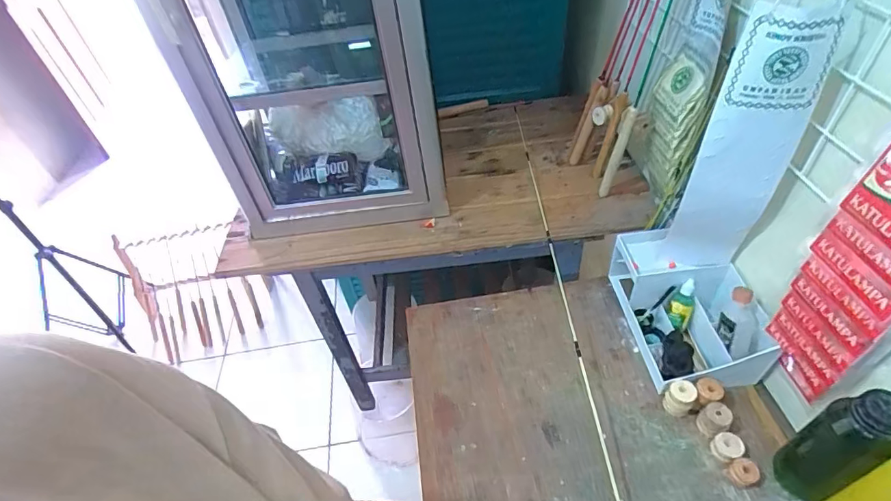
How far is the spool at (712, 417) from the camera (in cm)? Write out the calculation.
Edge pixels: (696, 426), (732, 411)
Real span ≈ 5.0 cm
Span in pixels = sqrt((732 - 696)^2 + (426 - 411)^2) = 39 px
Focal length ≈ 470 px
Depth = focal length * real span / span in pixels = 470 * 5.0 / 39 = 60.3 cm
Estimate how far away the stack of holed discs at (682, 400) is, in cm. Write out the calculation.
Edge pixels: (680, 379), (680, 417)
Real span ≈ 5.1 cm
Span in pixels = 417 - 379 = 38 px
Depth = focal length * real span / span in pixels = 470 * 5.1 / 38 = 63.1 cm
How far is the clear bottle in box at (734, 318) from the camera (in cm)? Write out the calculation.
Edge pixels: (751, 290), (732, 359)
Real span ≈ 9.8 cm
Span in pixels = sqrt((751 - 732)^2 + (359 - 290)^2) = 72 px
Depth = focal length * real span / span in pixels = 470 * 9.8 / 72 = 64.0 cm
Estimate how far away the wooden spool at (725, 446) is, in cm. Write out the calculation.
Edge pixels: (709, 446), (745, 446)
Real span ≈ 4.6 cm
Span in pixels = 745 - 709 = 36 px
Depth = focal length * real span / span in pixels = 470 * 4.6 / 36 = 60.1 cm
